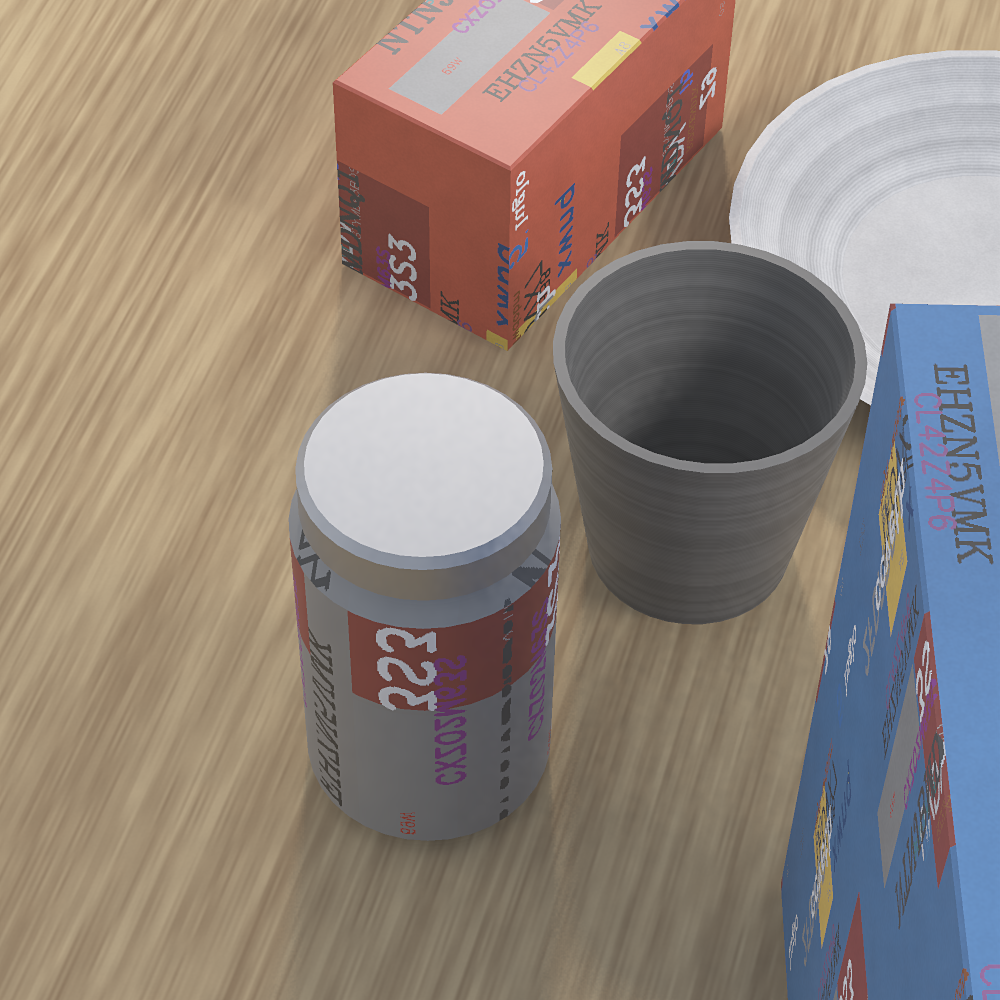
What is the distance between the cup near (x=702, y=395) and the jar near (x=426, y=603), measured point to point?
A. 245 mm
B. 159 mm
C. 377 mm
B

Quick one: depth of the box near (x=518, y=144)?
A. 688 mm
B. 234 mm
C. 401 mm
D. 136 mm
A

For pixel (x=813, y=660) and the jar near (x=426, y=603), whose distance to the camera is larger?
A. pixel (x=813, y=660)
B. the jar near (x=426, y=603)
A

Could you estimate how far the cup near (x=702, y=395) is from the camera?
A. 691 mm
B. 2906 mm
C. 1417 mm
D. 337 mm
A

